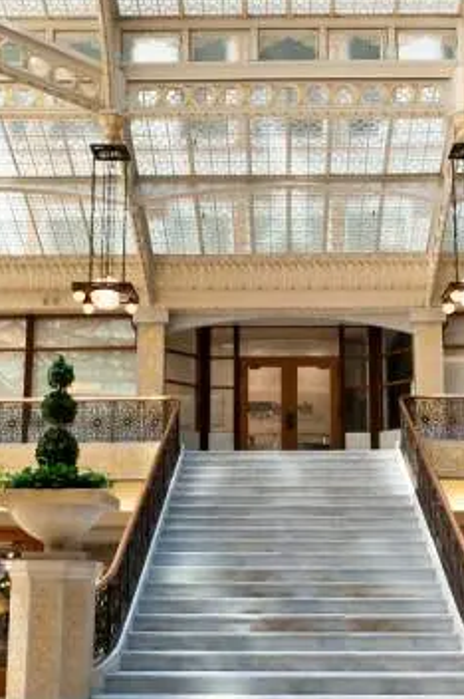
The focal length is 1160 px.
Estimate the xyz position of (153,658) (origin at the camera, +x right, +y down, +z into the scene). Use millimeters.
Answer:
(-637, 2520, 9727)

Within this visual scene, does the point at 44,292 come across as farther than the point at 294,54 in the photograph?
Yes

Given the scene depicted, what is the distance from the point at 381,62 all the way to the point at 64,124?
4.73 metres

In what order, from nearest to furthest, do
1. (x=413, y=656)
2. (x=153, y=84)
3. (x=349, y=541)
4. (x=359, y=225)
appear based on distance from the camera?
(x=413, y=656), (x=349, y=541), (x=153, y=84), (x=359, y=225)

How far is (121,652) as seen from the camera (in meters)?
9.78

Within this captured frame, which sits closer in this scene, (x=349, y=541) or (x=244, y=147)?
(x=349, y=541)

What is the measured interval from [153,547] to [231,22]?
7316 mm

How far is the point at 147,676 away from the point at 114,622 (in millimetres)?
759

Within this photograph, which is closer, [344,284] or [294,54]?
[294,54]

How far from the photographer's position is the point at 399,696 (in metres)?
9.07

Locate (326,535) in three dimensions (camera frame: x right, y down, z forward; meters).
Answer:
(1.05, 2.05, 12.95)

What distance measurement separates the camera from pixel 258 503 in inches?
559

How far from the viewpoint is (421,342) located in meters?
18.9

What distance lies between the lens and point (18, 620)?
844cm

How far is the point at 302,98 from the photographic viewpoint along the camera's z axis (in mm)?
15295

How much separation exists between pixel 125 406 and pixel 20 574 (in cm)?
864

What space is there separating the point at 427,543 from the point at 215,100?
6.69 meters

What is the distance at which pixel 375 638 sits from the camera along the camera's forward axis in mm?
10074

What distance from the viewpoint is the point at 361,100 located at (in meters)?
15.4

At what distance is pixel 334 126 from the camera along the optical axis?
16.8 metres

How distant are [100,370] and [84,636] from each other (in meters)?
11.2

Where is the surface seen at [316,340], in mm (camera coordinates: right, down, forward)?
(1543, -165, 21153)

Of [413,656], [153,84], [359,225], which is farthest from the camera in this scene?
[359,225]
